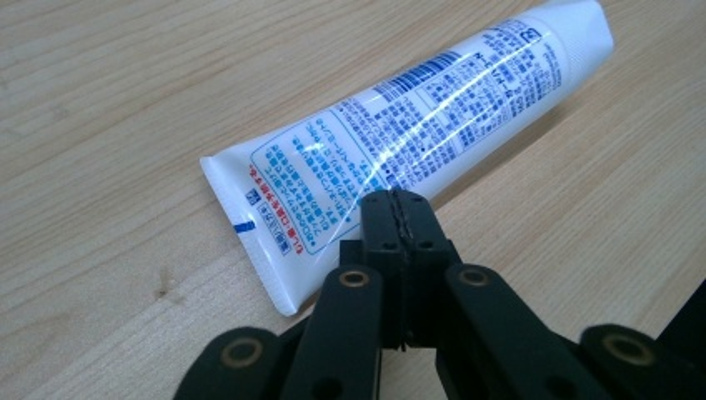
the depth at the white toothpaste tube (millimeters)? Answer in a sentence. It's roughly 118 millimetres from the lens.
